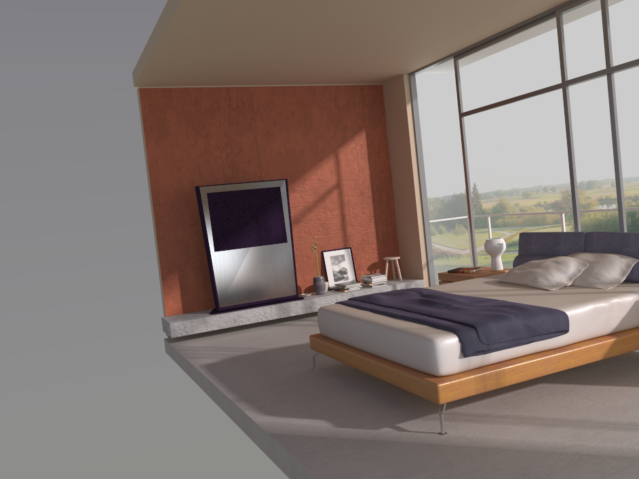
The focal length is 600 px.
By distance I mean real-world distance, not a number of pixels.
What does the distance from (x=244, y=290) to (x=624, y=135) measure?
20419 millimetres

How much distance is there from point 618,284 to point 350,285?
3.91 m

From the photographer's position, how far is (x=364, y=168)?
874cm

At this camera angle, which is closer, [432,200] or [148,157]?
[148,157]

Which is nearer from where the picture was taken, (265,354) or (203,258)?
(265,354)

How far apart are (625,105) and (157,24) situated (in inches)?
861

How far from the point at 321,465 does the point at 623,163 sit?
914 inches

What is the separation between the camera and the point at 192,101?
304 inches

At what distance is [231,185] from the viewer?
24.7ft

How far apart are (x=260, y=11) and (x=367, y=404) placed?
3355 mm

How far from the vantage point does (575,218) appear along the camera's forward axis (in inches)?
237

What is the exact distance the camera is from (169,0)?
5.08 m

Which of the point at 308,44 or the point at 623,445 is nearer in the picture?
the point at 623,445

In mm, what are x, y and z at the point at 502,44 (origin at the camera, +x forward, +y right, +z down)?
(7236, 2215, -2359)

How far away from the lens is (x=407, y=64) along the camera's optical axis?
778 cm

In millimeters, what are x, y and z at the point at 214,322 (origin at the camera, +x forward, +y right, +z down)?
(7268, -1264, 1006)

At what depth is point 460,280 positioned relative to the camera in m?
6.36

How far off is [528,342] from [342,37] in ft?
12.3

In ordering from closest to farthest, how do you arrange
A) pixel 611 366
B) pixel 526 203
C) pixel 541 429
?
pixel 541 429 → pixel 611 366 → pixel 526 203

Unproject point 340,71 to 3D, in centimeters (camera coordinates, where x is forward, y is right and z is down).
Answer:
(777, 28, -218)

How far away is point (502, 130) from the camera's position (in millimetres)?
24076

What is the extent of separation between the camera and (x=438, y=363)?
3.69 metres

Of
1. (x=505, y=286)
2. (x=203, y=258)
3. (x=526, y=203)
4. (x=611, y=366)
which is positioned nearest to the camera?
(x=611, y=366)
